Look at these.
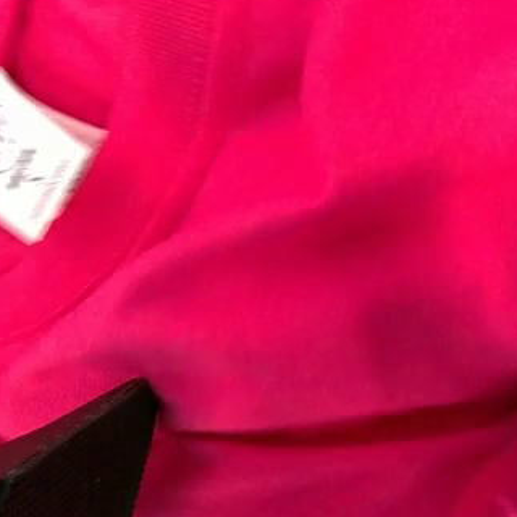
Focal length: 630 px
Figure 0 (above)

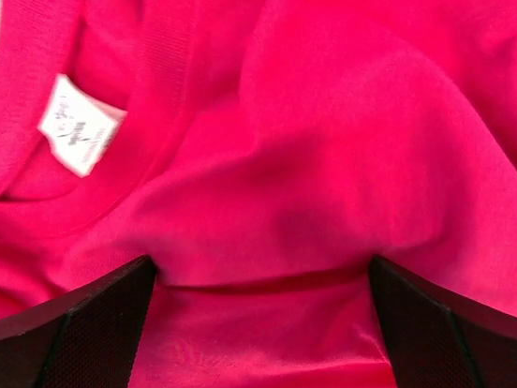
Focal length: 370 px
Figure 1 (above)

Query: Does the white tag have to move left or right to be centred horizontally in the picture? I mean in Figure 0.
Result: Right
